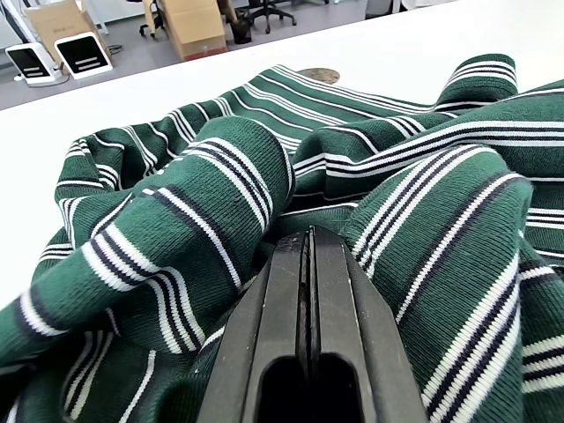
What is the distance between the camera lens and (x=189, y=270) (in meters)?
0.076

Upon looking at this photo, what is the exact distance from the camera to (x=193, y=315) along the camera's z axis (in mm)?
77

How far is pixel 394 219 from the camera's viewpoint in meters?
0.079

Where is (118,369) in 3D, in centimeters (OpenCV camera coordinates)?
(-5.2, 4.3, 8.2)

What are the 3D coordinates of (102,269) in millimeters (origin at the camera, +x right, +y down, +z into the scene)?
(-53, 12, 75)

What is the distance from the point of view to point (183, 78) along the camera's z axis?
0.902ft

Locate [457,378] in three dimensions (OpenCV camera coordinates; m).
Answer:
(0.042, 0.038, 0.066)

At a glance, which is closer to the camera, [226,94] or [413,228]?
[413,228]

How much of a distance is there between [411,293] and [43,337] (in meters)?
0.101

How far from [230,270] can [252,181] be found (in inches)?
1.14

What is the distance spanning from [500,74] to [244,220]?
14.4 centimetres

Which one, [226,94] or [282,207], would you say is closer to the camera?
[282,207]

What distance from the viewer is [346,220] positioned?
93mm

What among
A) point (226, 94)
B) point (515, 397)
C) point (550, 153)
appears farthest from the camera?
point (226, 94)

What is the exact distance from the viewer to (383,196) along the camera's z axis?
8.5 centimetres

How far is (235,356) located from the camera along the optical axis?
0.173ft

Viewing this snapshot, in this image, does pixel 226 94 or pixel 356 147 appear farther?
pixel 226 94

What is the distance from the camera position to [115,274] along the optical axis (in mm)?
77

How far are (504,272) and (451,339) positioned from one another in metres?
0.023

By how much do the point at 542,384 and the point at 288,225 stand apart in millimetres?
81

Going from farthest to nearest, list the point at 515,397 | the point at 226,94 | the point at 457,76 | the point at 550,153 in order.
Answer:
1. the point at 226,94
2. the point at 457,76
3. the point at 550,153
4. the point at 515,397

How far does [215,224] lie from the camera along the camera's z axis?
8.4 cm

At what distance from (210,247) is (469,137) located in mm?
105
